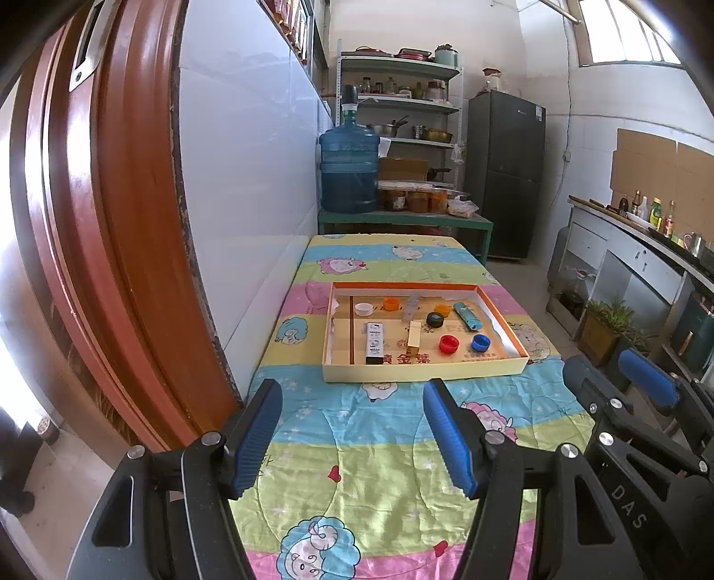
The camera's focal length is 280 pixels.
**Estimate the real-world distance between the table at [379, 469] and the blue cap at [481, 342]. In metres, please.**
0.26m

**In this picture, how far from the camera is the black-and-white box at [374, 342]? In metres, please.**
0.40m

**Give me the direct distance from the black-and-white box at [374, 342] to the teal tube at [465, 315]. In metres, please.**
0.19m

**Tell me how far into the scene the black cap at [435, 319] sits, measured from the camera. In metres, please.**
0.45m

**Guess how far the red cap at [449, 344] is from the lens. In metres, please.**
0.41m

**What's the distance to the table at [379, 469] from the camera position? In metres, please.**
0.25m

